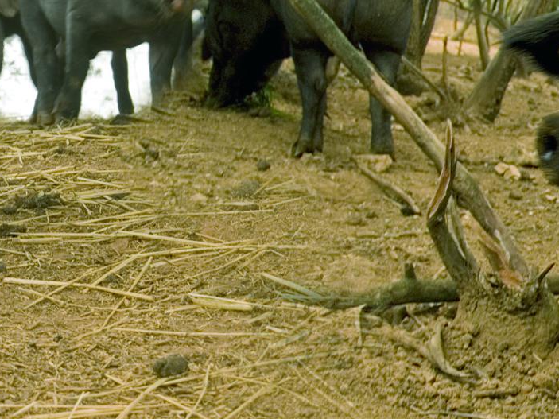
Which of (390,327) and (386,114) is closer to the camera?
(390,327)

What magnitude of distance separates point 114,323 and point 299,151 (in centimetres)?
278

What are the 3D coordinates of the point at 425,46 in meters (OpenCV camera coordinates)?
(0.99, -1.11, 9.25)

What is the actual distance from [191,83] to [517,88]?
2.37 meters

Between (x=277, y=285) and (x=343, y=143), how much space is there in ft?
9.19

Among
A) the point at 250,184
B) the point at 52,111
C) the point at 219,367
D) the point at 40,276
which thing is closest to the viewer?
the point at 219,367

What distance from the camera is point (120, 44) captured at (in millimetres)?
8445

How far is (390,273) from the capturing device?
16.6 feet

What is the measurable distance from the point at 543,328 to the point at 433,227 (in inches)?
18.4

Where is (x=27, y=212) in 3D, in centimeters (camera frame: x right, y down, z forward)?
(-112, 1, 612)

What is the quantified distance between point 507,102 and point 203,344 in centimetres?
531

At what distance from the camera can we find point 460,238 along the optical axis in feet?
13.7

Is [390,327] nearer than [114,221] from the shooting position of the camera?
Yes

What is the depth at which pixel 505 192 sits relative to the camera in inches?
251

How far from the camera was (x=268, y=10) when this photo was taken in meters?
8.10

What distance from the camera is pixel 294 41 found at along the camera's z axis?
7.21 m

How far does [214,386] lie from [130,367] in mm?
317

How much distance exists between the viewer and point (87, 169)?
22.2 ft

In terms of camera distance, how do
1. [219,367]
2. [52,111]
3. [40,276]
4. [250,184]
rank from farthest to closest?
[52,111] → [250,184] → [40,276] → [219,367]

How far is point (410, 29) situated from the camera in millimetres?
7903

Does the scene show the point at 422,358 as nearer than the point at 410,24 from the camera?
Yes

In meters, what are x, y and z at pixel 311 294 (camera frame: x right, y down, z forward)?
(0.11, 0.29, 4.66)

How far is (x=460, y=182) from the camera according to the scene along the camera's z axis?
420 cm
